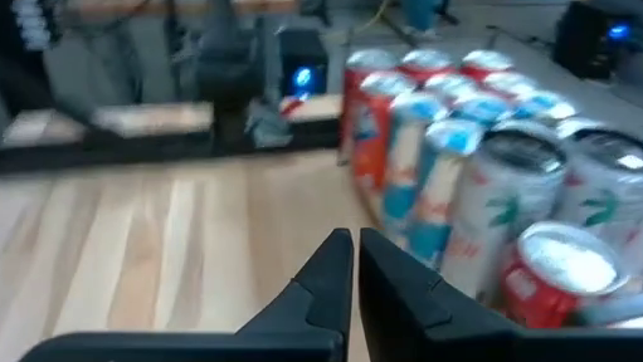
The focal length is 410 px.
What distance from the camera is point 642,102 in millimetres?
2771

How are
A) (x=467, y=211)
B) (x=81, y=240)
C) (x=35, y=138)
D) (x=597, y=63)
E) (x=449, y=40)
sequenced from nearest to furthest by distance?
(x=467, y=211) → (x=81, y=240) → (x=35, y=138) → (x=597, y=63) → (x=449, y=40)

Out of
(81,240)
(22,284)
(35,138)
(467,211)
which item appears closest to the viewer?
(467,211)

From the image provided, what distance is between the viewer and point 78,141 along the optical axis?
627mm

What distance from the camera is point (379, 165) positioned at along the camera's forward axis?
43.8 cm

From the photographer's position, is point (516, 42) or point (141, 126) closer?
point (141, 126)

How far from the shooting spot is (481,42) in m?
3.76

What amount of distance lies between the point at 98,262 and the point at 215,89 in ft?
0.83

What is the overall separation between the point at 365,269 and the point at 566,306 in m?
0.18

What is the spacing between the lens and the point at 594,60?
10.041ft

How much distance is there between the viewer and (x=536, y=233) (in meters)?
0.24

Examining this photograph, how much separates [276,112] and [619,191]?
0.51 m

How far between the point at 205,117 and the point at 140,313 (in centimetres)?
41.1

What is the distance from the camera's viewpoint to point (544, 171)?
24.7 cm

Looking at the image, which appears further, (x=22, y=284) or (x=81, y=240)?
(x=81, y=240)

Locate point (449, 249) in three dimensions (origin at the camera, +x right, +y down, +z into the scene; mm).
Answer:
(97, 52, 307)

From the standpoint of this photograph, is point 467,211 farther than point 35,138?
No

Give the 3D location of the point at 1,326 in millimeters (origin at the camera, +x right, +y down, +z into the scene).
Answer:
(-297, 135, 374)

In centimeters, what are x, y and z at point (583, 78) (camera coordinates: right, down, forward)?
(201.6, -79.0, 312.3)

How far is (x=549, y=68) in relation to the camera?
3.31 meters

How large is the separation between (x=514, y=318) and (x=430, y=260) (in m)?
0.13

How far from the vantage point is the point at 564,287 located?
21.1 cm

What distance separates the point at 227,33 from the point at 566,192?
443 mm
